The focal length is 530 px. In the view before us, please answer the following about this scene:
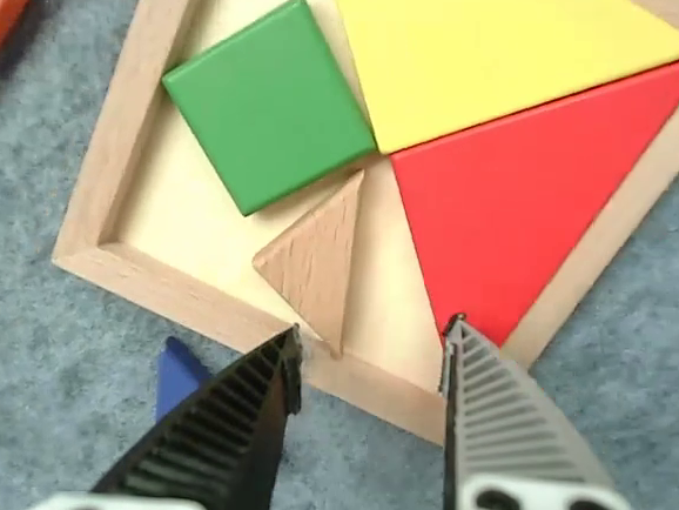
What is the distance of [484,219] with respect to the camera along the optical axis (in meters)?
0.126

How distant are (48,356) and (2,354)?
0.53 inches

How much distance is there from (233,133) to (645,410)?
0.444 feet

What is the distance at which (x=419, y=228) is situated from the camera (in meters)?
0.127

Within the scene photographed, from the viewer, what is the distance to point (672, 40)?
0.370 ft

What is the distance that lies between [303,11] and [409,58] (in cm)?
2.4

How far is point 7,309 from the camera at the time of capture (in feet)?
0.481

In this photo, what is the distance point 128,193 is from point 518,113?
0.095m

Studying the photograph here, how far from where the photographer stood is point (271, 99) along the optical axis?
11.7 cm

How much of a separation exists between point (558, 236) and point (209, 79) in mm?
88

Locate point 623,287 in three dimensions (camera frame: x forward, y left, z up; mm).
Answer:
(140, -74, -8)

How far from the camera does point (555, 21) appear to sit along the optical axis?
0.112 metres

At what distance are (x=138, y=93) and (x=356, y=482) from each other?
0.410 feet

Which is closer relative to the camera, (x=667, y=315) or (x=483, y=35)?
(x=483, y=35)

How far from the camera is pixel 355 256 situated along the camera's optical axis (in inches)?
5.40

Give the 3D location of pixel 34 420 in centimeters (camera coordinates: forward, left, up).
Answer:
(15.8, 9.2, -5.0)

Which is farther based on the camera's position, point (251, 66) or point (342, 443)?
point (342, 443)

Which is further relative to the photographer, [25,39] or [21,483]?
[21,483]

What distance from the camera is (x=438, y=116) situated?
0.118 metres

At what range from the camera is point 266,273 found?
130mm

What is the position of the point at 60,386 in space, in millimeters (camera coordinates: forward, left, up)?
(154, 82, -38)

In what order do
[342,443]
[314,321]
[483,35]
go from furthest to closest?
1. [342,443]
2. [314,321]
3. [483,35]

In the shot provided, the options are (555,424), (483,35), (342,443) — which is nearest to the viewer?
(555,424)
